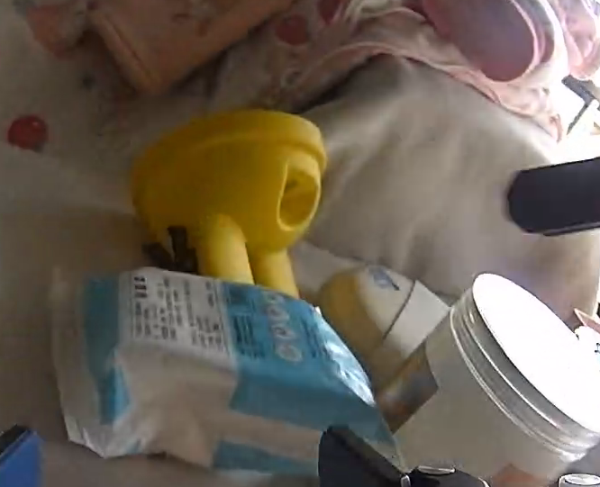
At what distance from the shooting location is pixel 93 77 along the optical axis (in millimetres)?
408

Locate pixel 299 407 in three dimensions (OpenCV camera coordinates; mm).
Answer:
(1, 50, 202)

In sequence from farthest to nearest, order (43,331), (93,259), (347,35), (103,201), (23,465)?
(347,35) → (103,201) → (93,259) → (43,331) → (23,465)

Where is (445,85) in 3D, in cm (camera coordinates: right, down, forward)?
(8.7, -9.2, 38.5)

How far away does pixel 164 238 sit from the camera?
0.929 ft

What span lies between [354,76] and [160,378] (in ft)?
0.77

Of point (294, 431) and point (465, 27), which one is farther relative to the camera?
point (465, 27)

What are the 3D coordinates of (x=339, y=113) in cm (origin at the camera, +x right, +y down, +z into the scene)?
(2.2, -6.8, 35.1)

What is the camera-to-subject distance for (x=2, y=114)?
15.04 inches

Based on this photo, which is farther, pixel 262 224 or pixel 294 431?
pixel 262 224

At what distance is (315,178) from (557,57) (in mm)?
208

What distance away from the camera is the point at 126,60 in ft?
1.24

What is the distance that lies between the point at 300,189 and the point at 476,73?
0.17 meters

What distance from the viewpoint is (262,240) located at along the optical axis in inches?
11.36

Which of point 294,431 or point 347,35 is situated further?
point 347,35

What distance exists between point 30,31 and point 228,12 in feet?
0.43

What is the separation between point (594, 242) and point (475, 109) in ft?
0.55

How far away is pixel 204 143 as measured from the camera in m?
0.27

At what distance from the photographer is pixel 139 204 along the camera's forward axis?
0.949 feet

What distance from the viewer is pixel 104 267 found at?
0.28 metres

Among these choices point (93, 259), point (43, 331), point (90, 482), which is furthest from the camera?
point (93, 259)

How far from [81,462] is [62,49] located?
29.6 centimetres

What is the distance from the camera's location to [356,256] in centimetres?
42.4
